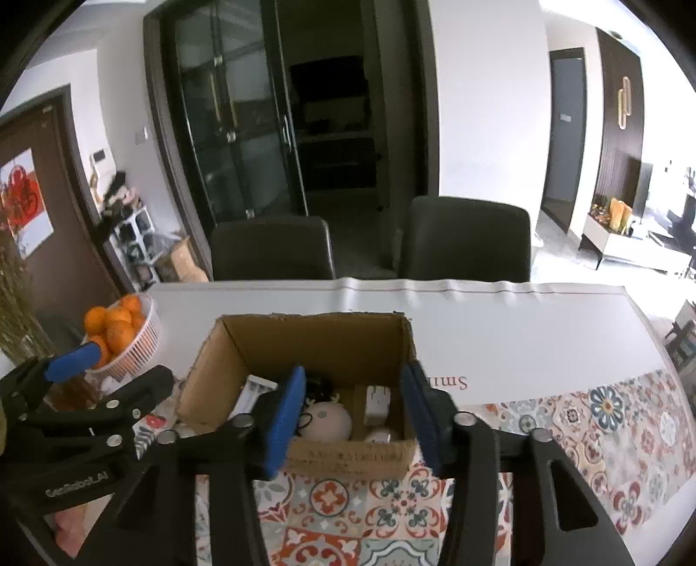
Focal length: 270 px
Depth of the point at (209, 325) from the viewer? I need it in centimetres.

53.1 centimetres

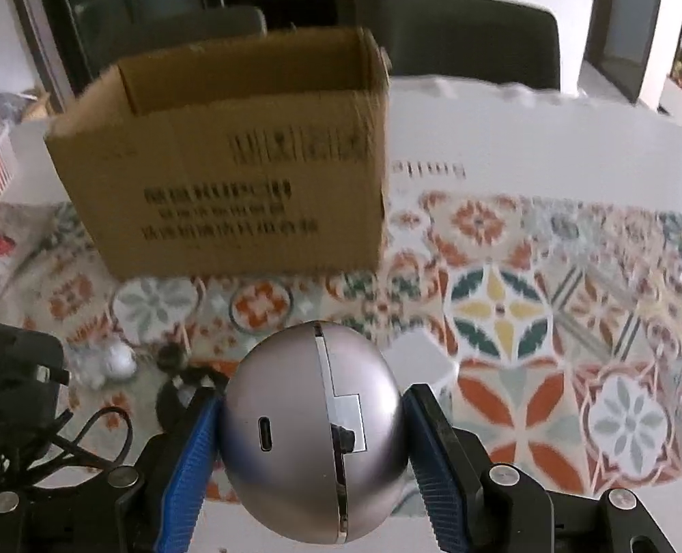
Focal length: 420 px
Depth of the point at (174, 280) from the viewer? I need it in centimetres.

33.7 centimetres

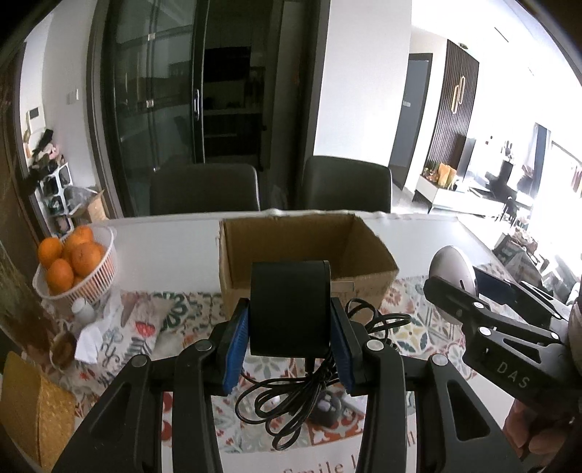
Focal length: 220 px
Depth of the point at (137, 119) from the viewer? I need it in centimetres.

107.9 centimetres

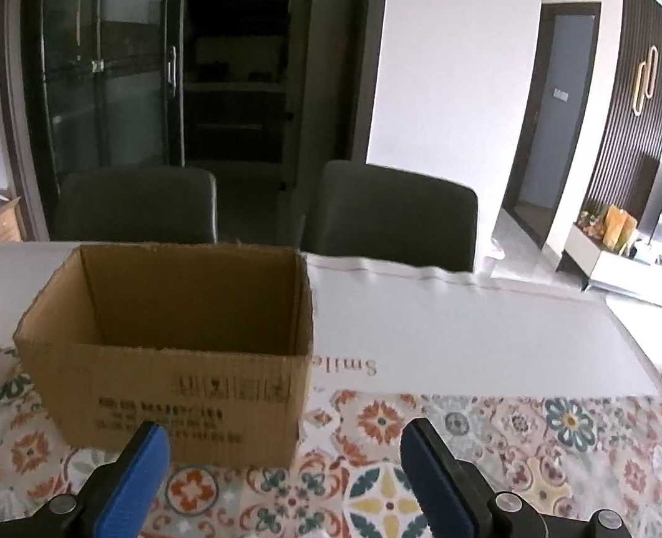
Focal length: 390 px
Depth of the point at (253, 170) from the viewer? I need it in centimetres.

323.3 centimetres

